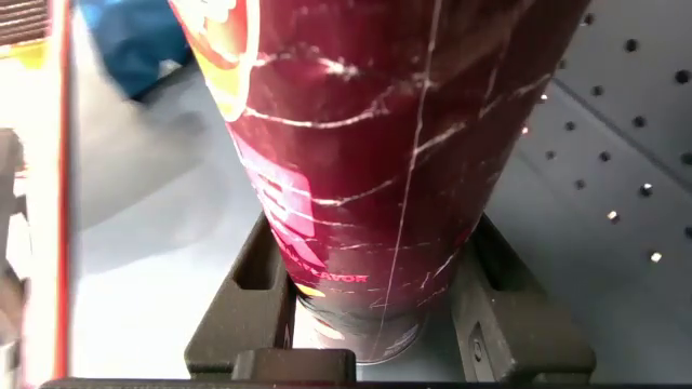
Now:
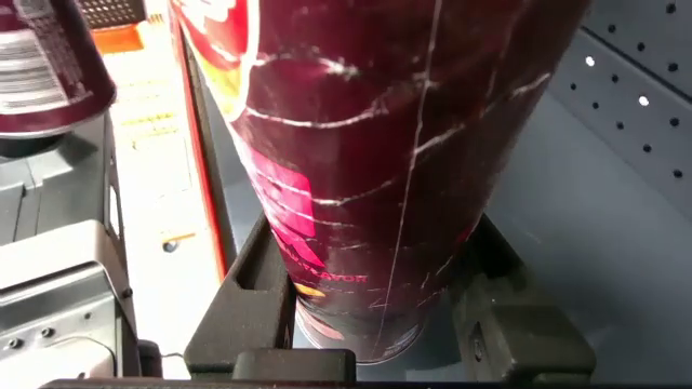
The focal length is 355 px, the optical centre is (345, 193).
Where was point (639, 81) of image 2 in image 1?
hidden
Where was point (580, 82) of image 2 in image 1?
hidden
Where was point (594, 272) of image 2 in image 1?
hidden
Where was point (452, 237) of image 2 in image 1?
on the gripper
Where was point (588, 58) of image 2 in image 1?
hidden
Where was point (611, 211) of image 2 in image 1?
[516, 228]
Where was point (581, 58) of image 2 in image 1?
hidden
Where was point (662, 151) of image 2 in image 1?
[565, 159]
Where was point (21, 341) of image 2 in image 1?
out of view
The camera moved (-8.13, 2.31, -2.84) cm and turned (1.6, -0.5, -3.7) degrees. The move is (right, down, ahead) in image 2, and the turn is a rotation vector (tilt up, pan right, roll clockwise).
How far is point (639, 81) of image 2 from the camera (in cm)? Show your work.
Same point in image 1: hidden, so can't triangulate
Estimated depth ≈ 24.3 cm
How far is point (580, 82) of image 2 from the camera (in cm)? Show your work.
Same point in image 1: hidden, so can't triangulate
Estimated depth ≈ 28.2 cm
